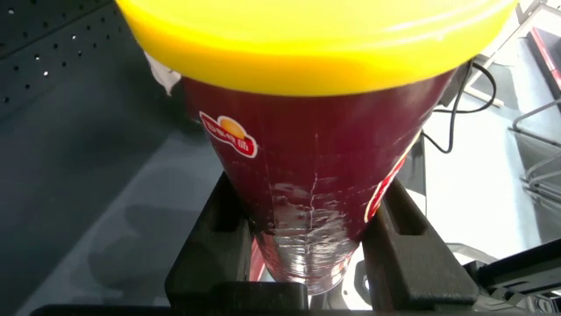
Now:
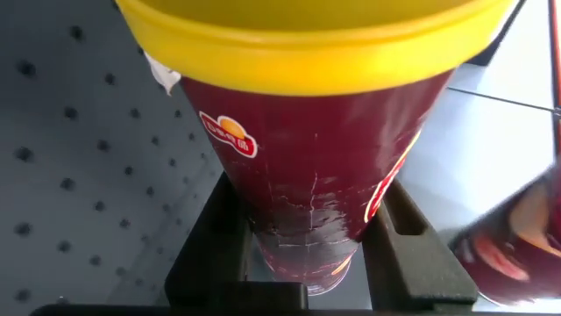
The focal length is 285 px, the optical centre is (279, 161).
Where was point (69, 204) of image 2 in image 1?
out of view
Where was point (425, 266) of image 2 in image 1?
on the gripper
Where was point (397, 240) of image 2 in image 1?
on the gripper
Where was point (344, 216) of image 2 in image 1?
on the gripper
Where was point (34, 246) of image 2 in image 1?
out of view
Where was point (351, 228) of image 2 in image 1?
on the gripper
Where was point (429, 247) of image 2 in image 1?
on the gripper
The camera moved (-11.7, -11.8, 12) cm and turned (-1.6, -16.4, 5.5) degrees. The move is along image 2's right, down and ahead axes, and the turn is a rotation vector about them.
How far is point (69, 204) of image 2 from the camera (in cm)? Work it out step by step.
Same point in image 1: out of view, so can't triangulate
Estimated depth ≈ 14.5 cm
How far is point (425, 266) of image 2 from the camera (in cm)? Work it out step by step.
Same point in image 1: it moves with the camera, so can't triangulate
Estimated depth ≈ 7.0 cm
